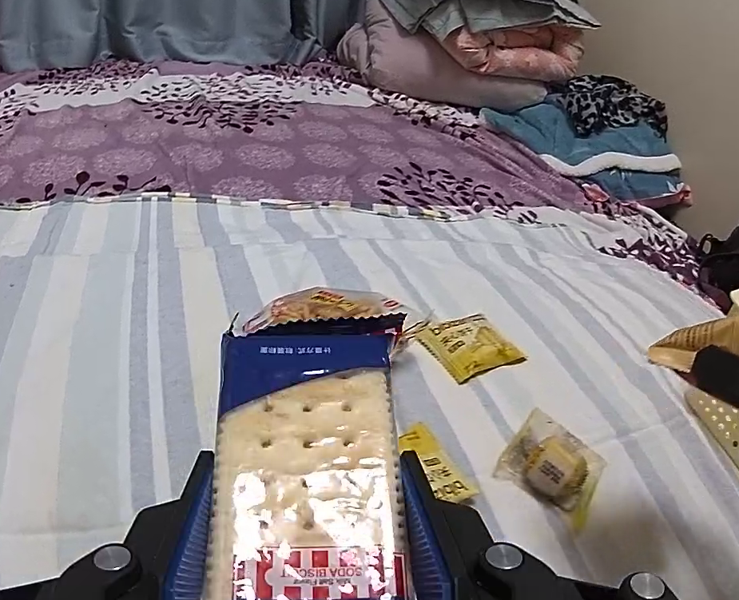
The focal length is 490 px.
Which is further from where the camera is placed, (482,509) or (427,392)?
(427,392)

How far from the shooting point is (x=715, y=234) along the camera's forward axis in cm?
113.0

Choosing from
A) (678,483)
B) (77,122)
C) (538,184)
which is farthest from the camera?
(538,184)

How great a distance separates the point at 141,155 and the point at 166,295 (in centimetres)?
44.8

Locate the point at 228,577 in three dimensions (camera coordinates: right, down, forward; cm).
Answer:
(-2.8, 5.6, 8.6)

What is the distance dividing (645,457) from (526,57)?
1.271 m

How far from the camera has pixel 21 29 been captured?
928 mm

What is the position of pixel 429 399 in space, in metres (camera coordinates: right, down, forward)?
(0.039, 0.063, 0.310)

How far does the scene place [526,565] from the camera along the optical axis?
0.246 ft

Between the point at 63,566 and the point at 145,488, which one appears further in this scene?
the point at 145,488

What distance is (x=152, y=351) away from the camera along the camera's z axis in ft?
0.958

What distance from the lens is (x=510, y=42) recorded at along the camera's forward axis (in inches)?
48.59

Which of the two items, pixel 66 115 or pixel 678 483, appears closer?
pixel 678 483

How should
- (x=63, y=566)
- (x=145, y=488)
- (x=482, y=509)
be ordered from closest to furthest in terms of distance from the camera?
(x=63, y=566) → (x=145, y=488) → (x=482, y=509)

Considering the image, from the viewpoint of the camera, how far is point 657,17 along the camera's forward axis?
116.5cm

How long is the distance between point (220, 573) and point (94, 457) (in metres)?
0.173

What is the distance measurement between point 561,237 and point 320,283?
0.558m

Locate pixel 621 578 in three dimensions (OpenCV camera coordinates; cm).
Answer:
(15.3, 15.4, 22.5)

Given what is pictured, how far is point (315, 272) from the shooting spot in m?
0.409

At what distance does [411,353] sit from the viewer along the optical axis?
34.3cm

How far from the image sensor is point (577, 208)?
0.956 metres

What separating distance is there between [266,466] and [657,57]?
165.4cm

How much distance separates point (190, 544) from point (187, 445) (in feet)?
0.568
